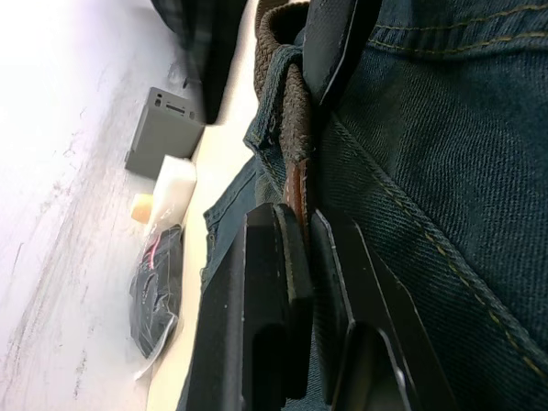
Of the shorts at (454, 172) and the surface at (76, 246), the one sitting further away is the surface at (76, 246).
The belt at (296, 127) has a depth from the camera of 4.1 inches.
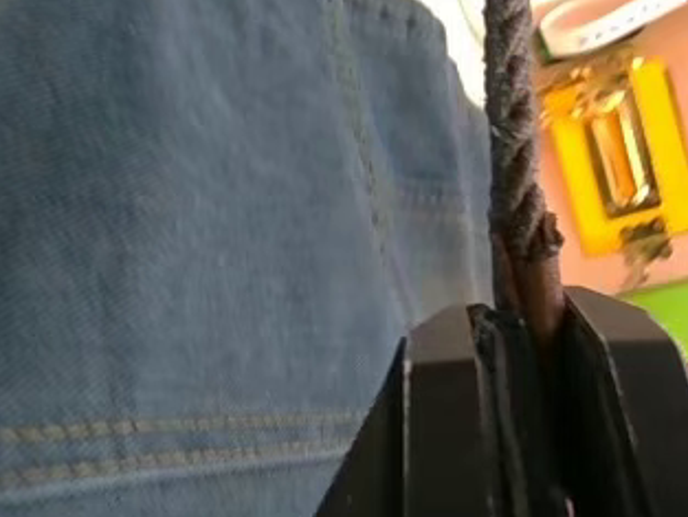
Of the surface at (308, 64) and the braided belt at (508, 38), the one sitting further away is the surface at (308, 64).
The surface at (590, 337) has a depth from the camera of 3.0 inches.
